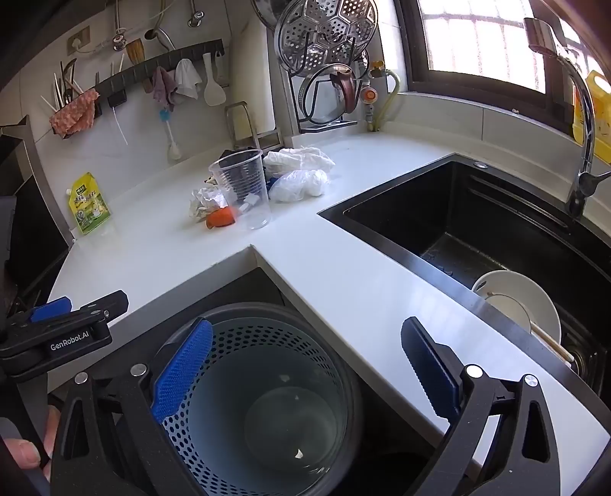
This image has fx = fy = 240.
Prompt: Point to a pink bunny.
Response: Pink bunny not visible

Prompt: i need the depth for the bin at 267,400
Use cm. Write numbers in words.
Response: Forty-one centimetres

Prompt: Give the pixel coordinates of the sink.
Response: 477,228

